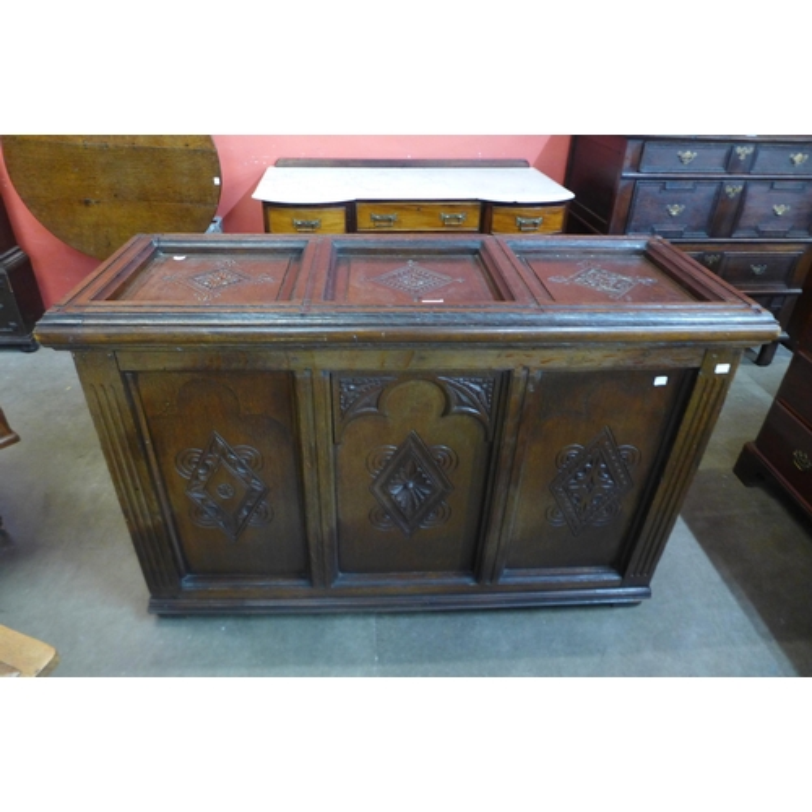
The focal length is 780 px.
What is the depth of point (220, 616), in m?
1.94
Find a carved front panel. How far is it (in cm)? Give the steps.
Location: (228, 470)
Opposite edges: (192, 374), (267, 575)
Span in the image = √((267 − 192)² + (575 − 374)²) = 215 px
True span ≈ 47.4 cm
Distance = focal length × true span ÷ span in the image = 780 × 47.4 ÷ 215 = 172.0 cm
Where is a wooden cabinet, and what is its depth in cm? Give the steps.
Location: (401, 416)
Opposite edges: (96, 423), (720, 403)
Span in the image = √((720 − 96)² + (423 − 403)²) = 624 px
True span ≈ 136.6 cm
Distance = focal length × true span ÷ span in the image = 780 × 136.6 ÷ 624 = 170.8 cm
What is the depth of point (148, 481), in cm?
170.5
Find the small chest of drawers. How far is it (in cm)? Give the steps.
Location: (410, 198)
Opposite edges: (254, 195), (569, 198)
Span in the image = √((569 − 254)² + (198 − 195)²) = 315 px
True span ≈ 109.4 cm
Distance = focal length × true span ÷ span in the image = 780 × 109.4 ÷ 315 = 270.9 cm
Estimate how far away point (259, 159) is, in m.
3.09
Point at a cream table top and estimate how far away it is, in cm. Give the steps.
Location: (408, 185)
Opposite edges: (259, 185), (574, 195)
Span in the image = √((574 − 259)² + (195 − 185)²) = 315 px
True span ≈ 113.6 cm
Distance = focal length × true span ÷ span in the image = 780 × 113.6 ÷ 315 = 281.3 cm
